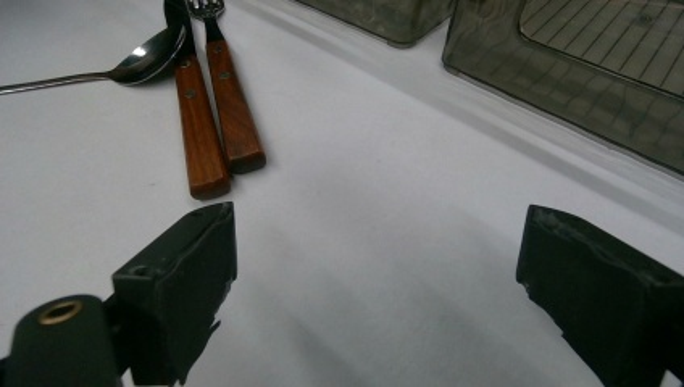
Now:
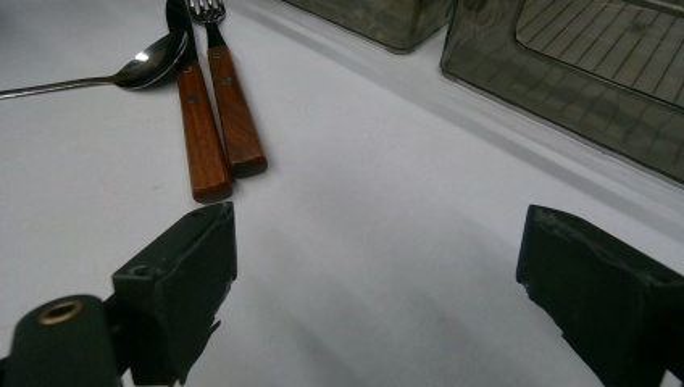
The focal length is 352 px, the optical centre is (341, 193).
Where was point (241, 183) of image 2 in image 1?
[239, 179]
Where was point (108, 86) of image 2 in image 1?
[106, 81]
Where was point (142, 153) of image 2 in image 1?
[140, 150]
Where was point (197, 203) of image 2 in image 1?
[195, 200]
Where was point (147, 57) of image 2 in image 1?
[145, 52]
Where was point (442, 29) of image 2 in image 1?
[444, 23]
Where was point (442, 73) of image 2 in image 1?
[444, 67]
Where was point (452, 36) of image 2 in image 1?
[454, 29]
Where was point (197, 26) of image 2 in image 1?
[196, 21]
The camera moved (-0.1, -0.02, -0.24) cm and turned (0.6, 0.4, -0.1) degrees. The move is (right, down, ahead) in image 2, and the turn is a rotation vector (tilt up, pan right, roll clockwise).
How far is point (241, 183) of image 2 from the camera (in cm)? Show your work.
Match in image 1: (239, 179)
Lens distortion: small
Without the rotation = (239, 179) rotated by (-0.6, -0.4, 0.1) degrees = (236, 182)
Disparity in x = 236 - 241 = -5 px, too small to triangulate
Estimated depth ≈ 15.6 cm
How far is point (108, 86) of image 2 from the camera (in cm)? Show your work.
Match in image 1: (106, 81)
Lens distortion: small
Without the rotation = (106, 81) rotated by (-0.6, -0.4, 0.1) degrees = (103, 84)
Disparity in x = 103 - 108 = -5 px, too small to triangulate
Estimated depth ≈ 19.9 cm
